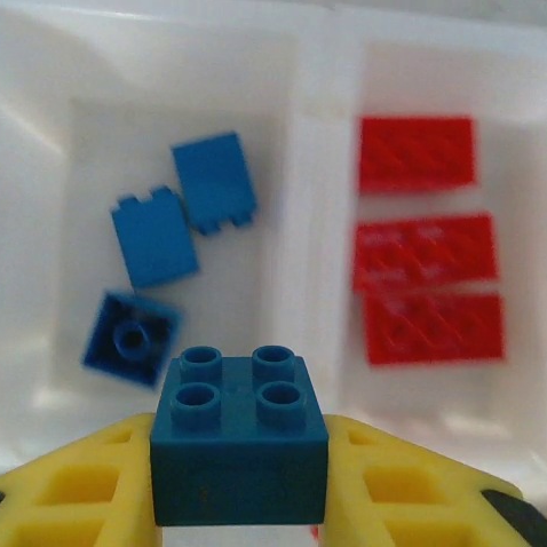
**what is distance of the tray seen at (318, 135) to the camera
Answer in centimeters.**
about 14.7 centimetres

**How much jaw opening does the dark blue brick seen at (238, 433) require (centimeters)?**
about 3.1 centimetres

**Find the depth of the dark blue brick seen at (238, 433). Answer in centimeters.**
about 7.8 centimetres

